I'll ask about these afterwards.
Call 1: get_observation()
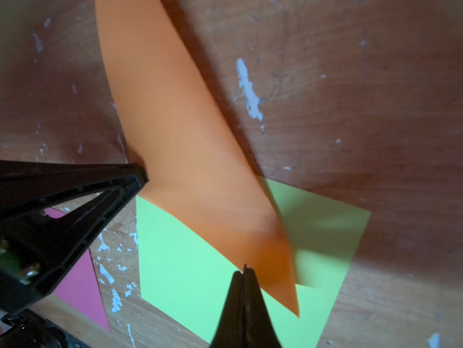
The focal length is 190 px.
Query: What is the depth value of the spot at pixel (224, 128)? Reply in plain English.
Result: The depth is 4.1 inches.
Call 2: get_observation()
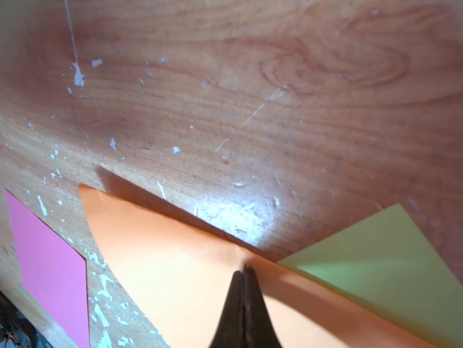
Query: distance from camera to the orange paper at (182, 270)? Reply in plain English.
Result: 4.7 inches or so.
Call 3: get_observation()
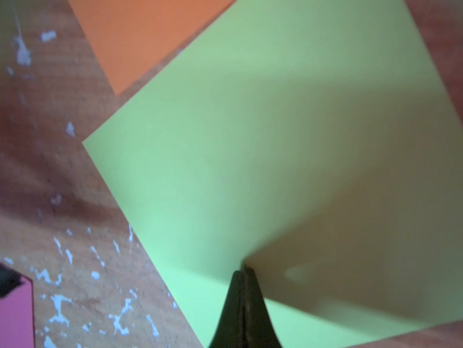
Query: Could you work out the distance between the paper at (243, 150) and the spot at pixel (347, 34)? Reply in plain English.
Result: Somewhere around 2.2 inches.
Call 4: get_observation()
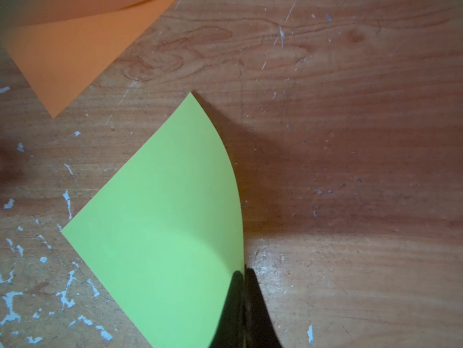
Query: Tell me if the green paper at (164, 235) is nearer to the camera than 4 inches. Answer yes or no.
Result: no
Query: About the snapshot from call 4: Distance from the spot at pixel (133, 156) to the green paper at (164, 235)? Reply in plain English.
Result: 2.3 inches or so.
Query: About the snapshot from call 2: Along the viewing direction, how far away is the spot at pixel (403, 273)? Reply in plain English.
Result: 2.6 inches from the camera.
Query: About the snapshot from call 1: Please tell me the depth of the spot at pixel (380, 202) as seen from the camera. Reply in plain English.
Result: I'd say 3.2 inches.
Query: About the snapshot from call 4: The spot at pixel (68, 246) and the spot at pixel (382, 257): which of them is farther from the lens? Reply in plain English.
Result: The spot at pixel (68, 246).
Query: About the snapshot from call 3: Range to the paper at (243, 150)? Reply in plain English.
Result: About 3.4 inches.
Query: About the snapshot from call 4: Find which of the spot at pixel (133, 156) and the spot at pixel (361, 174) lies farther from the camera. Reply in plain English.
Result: The spot at pixel (133, 156) is further away.
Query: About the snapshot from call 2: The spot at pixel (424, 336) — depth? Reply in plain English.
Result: Somewhere near 2.7 inches.
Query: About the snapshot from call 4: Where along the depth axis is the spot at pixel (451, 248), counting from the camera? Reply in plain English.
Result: It's about 4.7 inches away.
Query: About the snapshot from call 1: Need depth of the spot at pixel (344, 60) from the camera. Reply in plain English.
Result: Looks like 2.9 inches.
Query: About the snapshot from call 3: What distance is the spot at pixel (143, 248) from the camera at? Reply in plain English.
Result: About 4.6 inches.
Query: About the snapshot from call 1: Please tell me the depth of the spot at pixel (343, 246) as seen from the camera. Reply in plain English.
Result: I'd say 3.7 inches.
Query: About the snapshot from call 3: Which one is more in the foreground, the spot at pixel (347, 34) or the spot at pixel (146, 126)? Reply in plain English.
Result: I'd say the spot at pixel (347, 34).
